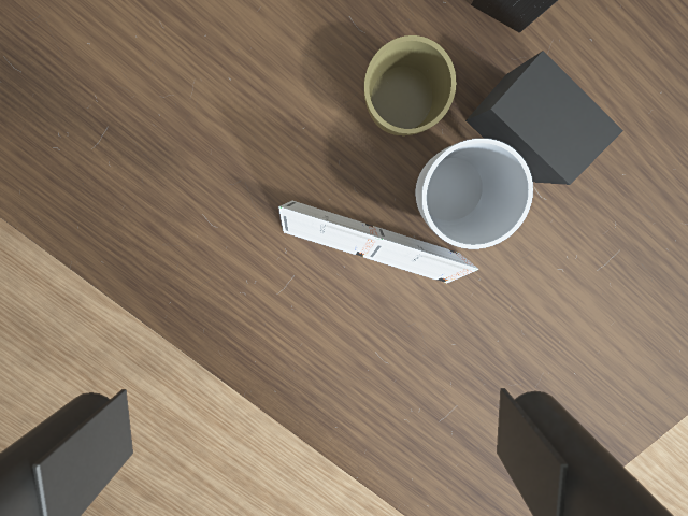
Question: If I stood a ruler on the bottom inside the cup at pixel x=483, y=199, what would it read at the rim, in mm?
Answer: Approx. 56 millimetres.

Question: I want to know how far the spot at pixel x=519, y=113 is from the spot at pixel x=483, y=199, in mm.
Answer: Approx. 62 millimetres.

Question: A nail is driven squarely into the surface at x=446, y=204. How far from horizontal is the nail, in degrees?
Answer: Approx. 90 deg.

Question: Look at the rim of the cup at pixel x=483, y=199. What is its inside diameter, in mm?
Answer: Approx. 51 millimetres.

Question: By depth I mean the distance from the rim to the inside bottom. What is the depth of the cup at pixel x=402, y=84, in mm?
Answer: Approx. 39 millimetres.

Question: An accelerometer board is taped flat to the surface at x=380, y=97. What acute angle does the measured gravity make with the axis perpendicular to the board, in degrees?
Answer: Approx. 0 deg.

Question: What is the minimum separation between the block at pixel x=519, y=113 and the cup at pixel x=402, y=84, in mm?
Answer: Approx. 19 millimetres.

